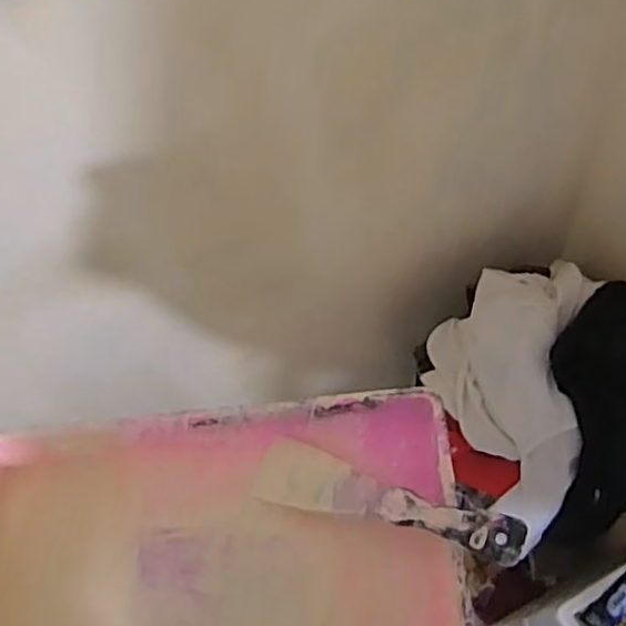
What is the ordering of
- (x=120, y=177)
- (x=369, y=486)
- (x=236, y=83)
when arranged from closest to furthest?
1. (x=369, y=486)
2. (x=236, y=83)
3. (x=120, y=177)

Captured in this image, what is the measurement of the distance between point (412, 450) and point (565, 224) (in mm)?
934

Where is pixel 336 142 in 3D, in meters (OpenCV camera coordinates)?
(0.033, -0.222, 0.956)

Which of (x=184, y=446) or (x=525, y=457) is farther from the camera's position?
(x=525, y=457)

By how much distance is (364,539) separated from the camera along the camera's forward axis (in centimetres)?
50.1

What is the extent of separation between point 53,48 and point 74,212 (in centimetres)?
24.2

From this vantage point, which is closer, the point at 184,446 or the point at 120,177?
the point at 184,446

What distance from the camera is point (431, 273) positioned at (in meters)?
1.271

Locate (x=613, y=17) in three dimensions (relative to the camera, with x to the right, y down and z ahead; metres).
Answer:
(0.344, -0.338, 0.810)

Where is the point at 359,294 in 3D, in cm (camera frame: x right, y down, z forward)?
(8.2, -3.1, 125.8)

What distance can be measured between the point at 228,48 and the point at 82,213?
0.297 metres

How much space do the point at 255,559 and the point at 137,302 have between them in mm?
626

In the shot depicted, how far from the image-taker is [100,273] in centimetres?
100.5

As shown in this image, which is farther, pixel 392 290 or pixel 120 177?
pixel 392 290

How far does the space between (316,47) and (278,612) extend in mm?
576

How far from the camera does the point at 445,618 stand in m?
0.468

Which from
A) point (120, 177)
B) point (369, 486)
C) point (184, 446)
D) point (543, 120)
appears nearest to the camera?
point (369, 486)

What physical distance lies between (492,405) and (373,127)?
0.441m

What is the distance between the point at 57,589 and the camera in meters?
0.543

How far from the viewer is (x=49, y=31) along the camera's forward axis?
0.686 m

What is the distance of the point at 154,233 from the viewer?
98.8 cm

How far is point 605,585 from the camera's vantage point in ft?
3.442

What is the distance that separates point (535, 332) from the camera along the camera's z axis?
101.9 cm
